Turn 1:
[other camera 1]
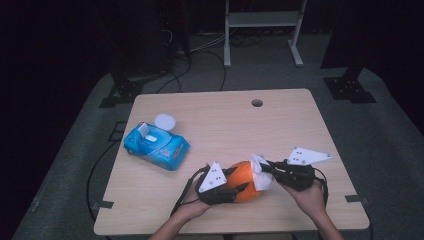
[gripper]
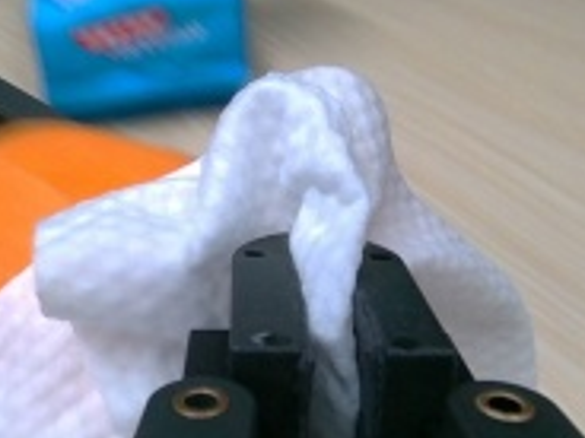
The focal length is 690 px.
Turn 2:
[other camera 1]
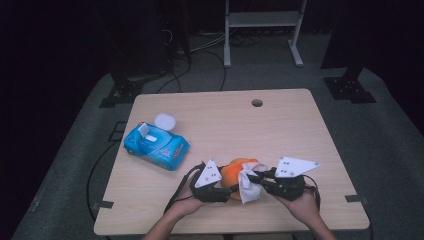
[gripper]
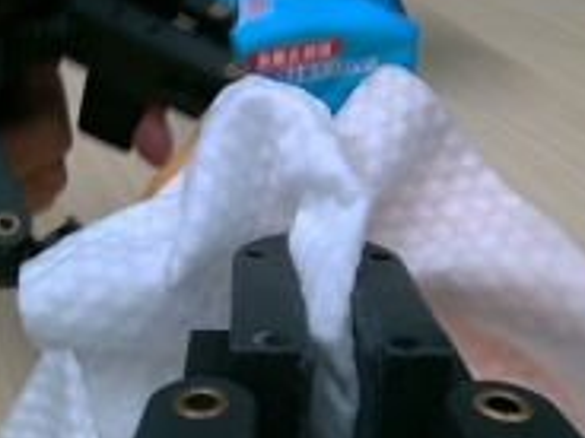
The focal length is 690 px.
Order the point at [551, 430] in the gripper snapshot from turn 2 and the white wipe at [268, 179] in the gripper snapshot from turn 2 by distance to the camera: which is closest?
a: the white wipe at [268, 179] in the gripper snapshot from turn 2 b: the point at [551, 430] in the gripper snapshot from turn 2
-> b
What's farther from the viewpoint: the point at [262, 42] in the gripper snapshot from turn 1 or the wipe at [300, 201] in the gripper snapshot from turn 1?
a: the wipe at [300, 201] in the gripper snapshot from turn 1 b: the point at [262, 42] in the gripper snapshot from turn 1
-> b
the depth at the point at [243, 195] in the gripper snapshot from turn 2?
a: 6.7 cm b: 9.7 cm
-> b
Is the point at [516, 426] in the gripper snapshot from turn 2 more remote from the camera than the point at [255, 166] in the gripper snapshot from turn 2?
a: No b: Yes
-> a
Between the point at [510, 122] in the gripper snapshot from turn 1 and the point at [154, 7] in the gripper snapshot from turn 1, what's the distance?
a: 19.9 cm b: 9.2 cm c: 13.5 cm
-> a
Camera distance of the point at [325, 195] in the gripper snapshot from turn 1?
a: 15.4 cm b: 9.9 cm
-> b
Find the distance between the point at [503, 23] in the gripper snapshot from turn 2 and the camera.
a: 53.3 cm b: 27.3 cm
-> a
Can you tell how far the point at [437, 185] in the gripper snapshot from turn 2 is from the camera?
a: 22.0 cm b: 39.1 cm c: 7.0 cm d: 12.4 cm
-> d
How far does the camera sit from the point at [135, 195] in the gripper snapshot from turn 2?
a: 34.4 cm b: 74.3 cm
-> a
